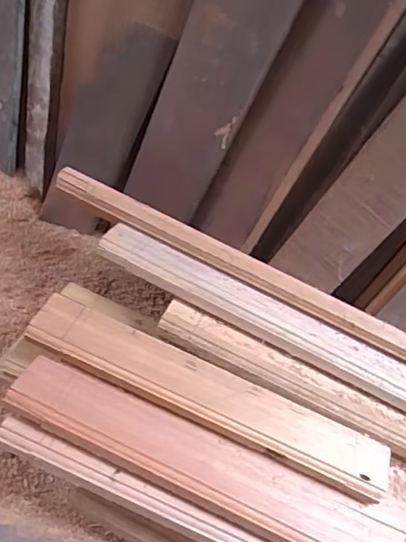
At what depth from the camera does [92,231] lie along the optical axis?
100.1 centimetres

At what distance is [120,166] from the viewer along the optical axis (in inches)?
35.21

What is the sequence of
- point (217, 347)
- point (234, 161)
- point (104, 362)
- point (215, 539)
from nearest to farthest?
point (215, 539), point (104, 362), point (217, 347), point (234, 161)

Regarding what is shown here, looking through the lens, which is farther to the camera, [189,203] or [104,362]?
[189,203]

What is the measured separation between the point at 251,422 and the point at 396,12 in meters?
0.505

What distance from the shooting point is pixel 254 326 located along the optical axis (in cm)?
73.4

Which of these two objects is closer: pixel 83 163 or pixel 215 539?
pixel 215 539

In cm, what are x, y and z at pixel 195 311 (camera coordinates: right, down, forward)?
(-1.2, 6.2, 74.1)

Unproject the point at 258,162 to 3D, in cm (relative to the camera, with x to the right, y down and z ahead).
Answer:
(8.0, -15.2, 76.8)

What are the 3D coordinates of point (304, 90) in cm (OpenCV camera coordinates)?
(13.3, -23.1, 71.3)

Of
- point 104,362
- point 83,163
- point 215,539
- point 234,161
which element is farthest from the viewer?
point 83,163

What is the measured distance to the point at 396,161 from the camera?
2.271 ft

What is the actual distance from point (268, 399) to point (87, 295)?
33.4 cm

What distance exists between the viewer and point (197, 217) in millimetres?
850

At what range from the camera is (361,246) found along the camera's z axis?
2.496 feet

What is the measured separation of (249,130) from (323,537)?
0.556 meters

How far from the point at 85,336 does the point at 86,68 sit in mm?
456

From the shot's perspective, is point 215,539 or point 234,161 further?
point 234,161

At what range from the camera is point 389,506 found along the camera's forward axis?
0.629 meters

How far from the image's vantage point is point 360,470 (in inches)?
24.15

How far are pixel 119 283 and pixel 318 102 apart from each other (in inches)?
17.12

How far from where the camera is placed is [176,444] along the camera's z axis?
57.2 cm

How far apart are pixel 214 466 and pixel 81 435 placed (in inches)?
6.27
